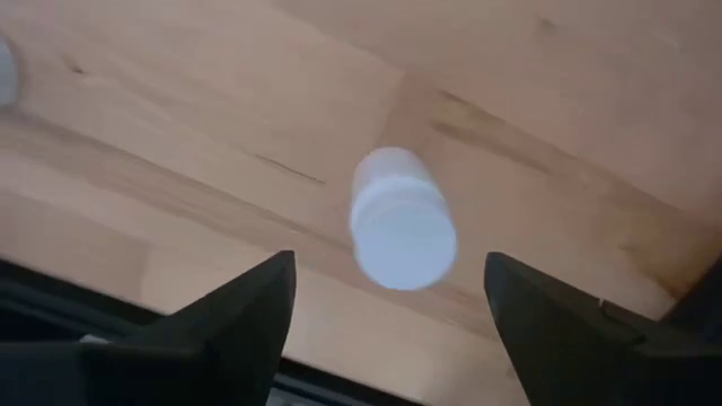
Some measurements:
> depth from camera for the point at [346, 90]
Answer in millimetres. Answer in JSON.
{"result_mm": 168}
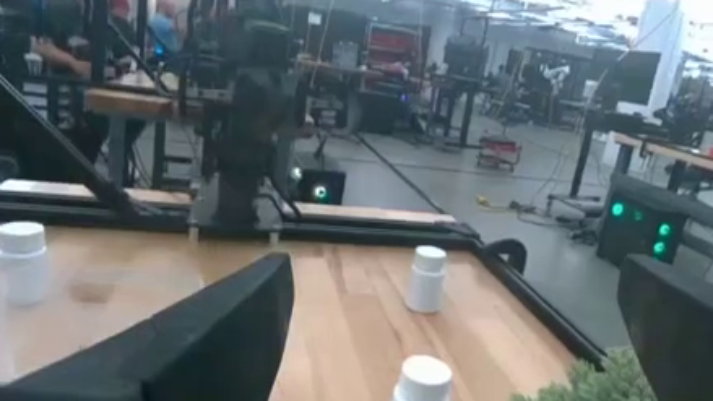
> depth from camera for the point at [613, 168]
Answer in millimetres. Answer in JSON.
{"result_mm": 4312}
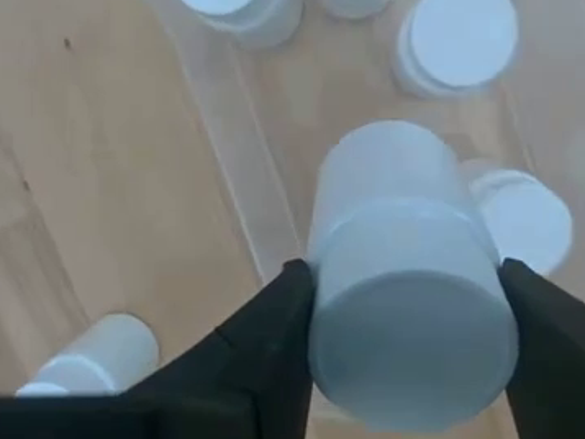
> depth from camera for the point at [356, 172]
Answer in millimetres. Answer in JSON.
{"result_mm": 110}
